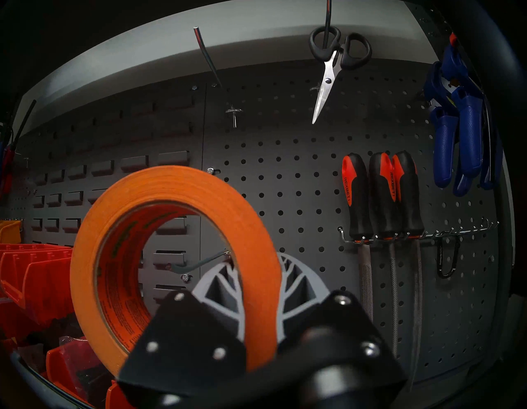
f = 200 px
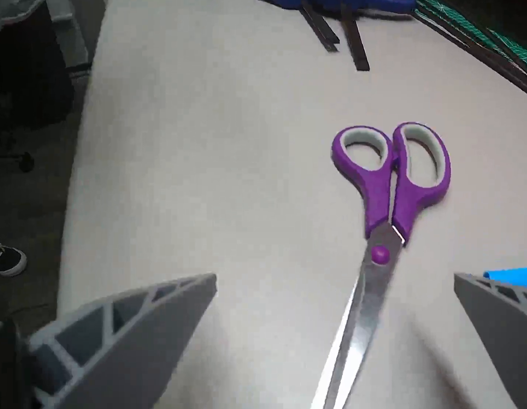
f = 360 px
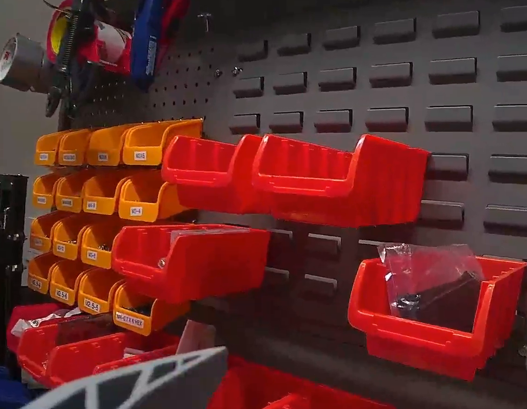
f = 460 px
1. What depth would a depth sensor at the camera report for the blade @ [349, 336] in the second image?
about 15.1cm
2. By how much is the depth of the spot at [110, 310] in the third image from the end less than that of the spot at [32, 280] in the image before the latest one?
115.5cm
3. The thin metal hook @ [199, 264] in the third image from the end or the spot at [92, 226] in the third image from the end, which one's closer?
the spot at [92, 226] in the third image from the end
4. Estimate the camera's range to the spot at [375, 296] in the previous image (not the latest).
about 16.2cm
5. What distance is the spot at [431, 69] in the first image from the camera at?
about 21.2cm
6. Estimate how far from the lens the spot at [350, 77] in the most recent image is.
about 52.9cm
